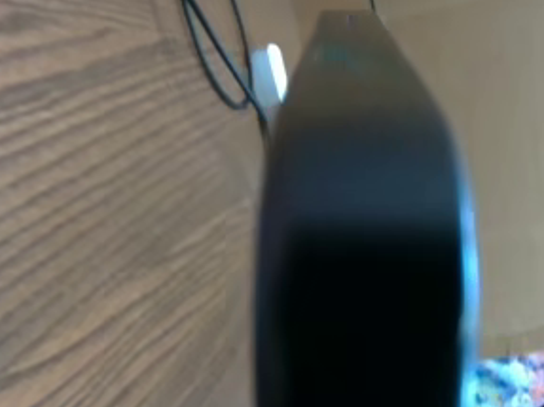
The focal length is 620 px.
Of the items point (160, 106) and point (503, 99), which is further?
point (503, 99)

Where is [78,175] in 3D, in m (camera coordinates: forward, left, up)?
(0.271, 0.080, 0.011)

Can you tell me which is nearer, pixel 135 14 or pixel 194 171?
pixel 135 14

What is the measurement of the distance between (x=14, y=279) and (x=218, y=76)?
31.5 cm

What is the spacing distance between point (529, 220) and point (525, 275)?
0.314 ft

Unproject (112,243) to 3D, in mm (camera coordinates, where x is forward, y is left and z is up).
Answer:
(286, 70, -18)

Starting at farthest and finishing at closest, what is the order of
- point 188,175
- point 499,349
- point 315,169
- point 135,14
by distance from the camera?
point 499,349
point 188,175
point 135,14
point 315,169

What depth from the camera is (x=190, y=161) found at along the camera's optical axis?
404mm

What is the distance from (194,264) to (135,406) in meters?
0.113

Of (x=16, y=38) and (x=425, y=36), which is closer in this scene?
(x=16, y=38)

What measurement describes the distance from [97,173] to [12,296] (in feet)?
0.276

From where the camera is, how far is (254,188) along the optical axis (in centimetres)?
53.7

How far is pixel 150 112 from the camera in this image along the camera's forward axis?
35.6 centimetres

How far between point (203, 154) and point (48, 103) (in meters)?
0.176

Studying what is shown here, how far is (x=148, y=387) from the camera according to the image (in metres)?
0.290

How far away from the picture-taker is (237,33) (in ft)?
1.948

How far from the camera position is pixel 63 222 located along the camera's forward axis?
0.253 metres

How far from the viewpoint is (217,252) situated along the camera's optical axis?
41.6 cm

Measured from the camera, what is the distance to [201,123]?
44.0cm

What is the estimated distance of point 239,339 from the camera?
0.422m

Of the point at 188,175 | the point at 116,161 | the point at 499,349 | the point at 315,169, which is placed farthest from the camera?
the point at 499,349

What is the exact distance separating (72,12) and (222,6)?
28.4 centimetres

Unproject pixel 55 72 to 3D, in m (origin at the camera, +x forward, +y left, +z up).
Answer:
(0.272, 0.088, 0.053)
